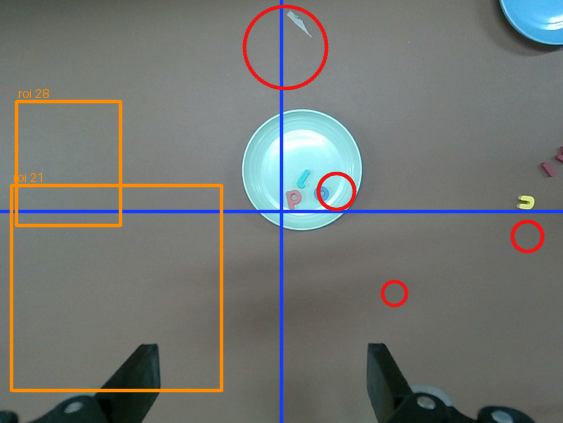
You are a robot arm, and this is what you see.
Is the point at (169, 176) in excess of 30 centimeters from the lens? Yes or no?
Yes.
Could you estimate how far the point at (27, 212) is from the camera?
About 63.0 centimeters.
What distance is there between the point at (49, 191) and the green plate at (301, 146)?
About 45.1 centimeters.
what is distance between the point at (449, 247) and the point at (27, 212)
About 75.3 centimeters.
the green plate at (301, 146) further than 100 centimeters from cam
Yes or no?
No.
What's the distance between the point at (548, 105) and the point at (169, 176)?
About 65.4 centimeters.
